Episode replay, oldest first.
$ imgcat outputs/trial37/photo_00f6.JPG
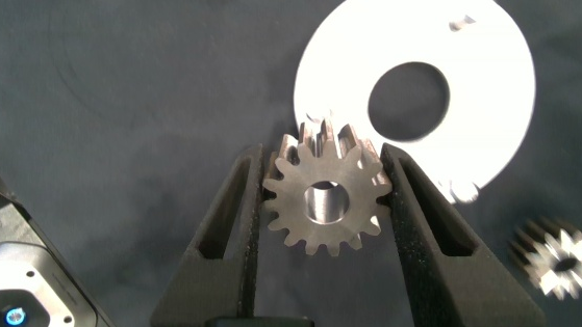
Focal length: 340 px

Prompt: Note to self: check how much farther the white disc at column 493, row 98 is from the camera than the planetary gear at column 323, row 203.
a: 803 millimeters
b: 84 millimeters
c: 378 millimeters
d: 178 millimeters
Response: b: 84 millimeters

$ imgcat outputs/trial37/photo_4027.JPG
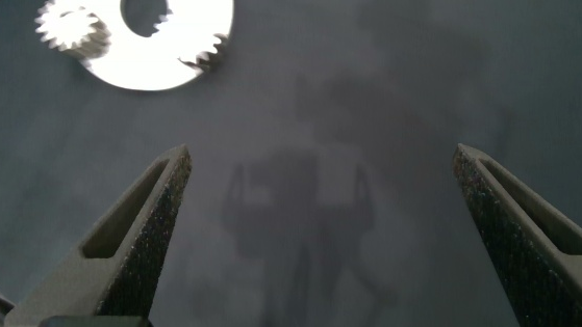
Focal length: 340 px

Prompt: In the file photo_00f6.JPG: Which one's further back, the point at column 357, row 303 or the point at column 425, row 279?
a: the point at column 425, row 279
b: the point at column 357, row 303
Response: b: the point at column 357, row 303

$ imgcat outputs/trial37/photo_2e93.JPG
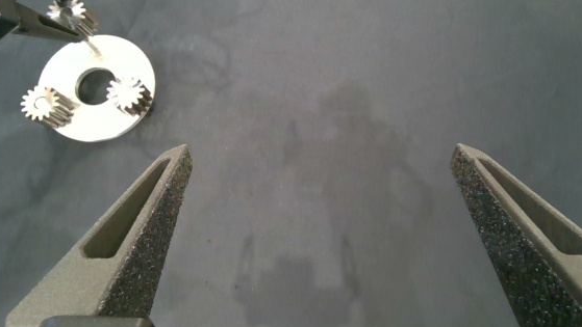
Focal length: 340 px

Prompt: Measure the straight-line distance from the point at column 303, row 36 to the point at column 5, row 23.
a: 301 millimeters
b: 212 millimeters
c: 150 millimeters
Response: a: 301 millimeters

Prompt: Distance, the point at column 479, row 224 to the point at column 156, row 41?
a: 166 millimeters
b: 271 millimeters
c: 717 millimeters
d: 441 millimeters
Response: d: 441 millimeters

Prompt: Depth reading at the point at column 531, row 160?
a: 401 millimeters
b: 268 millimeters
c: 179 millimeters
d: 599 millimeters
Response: a: 401 millimeters

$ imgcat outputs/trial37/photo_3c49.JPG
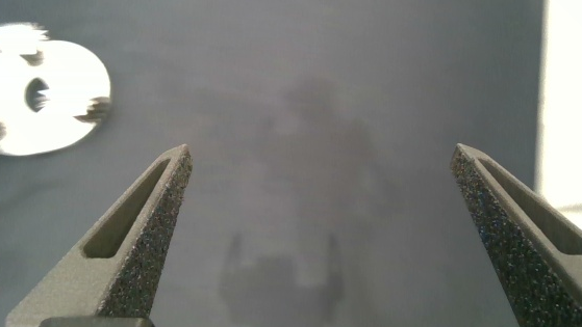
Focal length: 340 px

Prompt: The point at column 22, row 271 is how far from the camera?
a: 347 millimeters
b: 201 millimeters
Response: a: 347 millimeters

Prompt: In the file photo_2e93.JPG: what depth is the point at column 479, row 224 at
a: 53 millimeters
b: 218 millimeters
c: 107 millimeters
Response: c: 107 millimeters

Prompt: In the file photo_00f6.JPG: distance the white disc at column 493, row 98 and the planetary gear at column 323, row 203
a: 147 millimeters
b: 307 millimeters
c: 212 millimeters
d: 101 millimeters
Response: a: 147 millimeters

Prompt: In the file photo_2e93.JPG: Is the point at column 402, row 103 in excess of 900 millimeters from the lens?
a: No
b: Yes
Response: a: No

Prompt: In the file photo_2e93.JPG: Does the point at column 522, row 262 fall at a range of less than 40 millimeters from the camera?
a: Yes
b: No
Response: b: No

